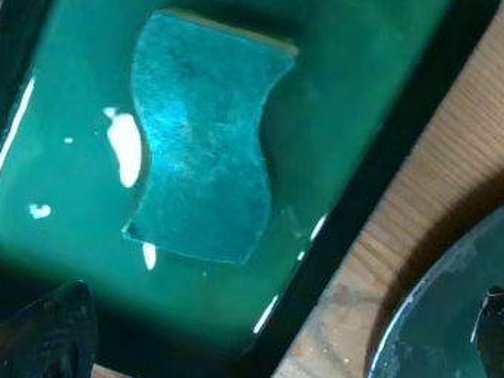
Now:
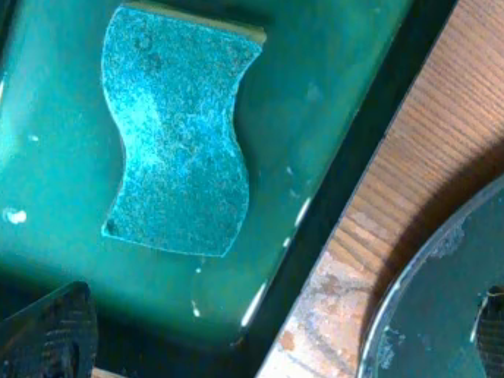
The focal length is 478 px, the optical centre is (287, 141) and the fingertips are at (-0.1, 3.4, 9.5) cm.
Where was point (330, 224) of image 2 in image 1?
[351, 235]
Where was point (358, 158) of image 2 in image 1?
[381, 174]
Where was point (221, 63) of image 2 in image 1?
[253, 74]
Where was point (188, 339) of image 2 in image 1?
[199, 343]
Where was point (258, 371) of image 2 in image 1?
[271, 377]
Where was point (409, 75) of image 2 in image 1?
[437, 96]
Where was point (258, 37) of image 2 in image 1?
[291, 50]
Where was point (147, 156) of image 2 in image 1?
[172, 161]
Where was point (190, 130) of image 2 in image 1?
[218, 138]
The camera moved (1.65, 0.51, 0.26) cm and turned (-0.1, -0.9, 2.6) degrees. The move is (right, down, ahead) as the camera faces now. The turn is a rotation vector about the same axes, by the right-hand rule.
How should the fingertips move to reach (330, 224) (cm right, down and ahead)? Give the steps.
Match in image 1: (351, 235)
Lens distortion: small
Without the rotation = (351, 235) rotated by (0.1, 0.9, -2.6) degrees = (363, 231)
Shift in x = 363 - 330 = 33 px
Pixels from centre = 363 - 287 = 76 px
Depth = (focal length * move right - pixels from centre * move ahead) / shift = (478 * 1.65 - 76 * 0.26) / 33 = (788.7 - 19.76) / 33 = 768.94 / 33 = 23.3 cm
Right of the camera = (x - centre x) * depth / focal length = (330 - 287) * 23.3 / 478 = 2.1 cm
Down from the camera = (y - centre y) * depth / focal length = (224 - 141) * 23.3 / 478 = 4.0 cm
Offset = (right, down, depth) - fingertips = (2.1, 4.0, 23.3) - (-0.1, 3.4, 9.5) = (2.2, 0.6, 13.8) cm
Between the fingers? no
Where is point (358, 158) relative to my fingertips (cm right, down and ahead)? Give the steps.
Match in image 1: (381, 174)
Lens distortion: small
Without the rotation = (381, 174) rotated by (0.1, 0.9, -2.6) degrees = (390, 169)
Shift in x = 390 - 358 = 32 px
Pixels from centre = 390 - 287 = 103 px
Depth = (focal length * move right - pixels from centre * move ahead) / shift = (478 * 1.65 - 103 * 0.26) / 32 = (788.7 - 26.78) / 32 = 761.92 / 32 = 23.8 cm
Right of the camera = (x - centre x) * depth / focal length = (358 - 287) * 23.8 / 478 = 3.5 cm
Down from the camera = (y - centre y) * depth / focal length = (158 - 141) * 23.8 / 478 = 0.8 cm
Offset = (right, down, depth) - fingertips = (3.5, 0.8, 23.8) - (-0.1, 3.4, 9.5) = (3.6, -2.6, 14.3) cm
Between the fingers? no
